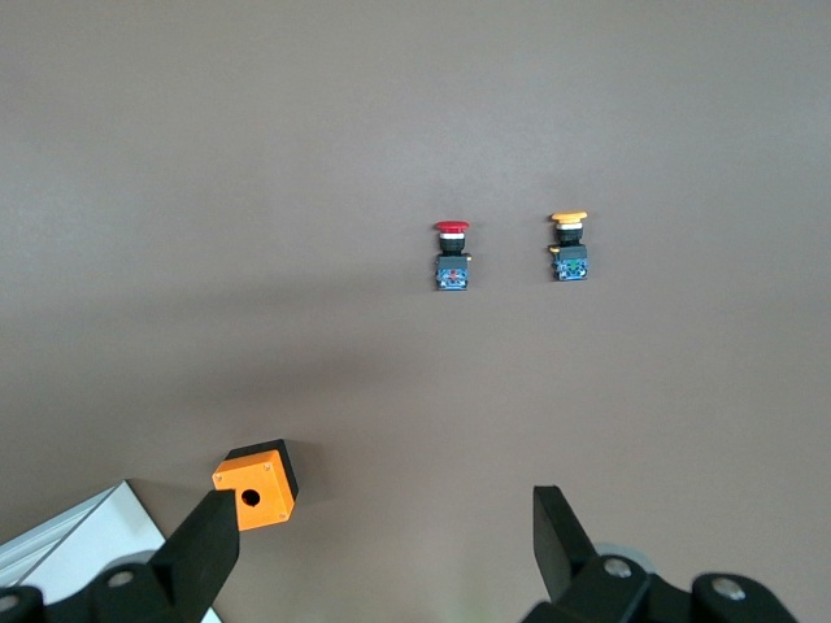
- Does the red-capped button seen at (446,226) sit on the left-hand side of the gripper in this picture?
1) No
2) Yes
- 1) No
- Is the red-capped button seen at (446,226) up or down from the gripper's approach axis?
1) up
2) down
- 1) up
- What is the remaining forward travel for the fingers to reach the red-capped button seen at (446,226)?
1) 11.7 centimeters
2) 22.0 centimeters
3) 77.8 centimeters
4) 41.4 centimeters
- 4) 41.4 centimeters
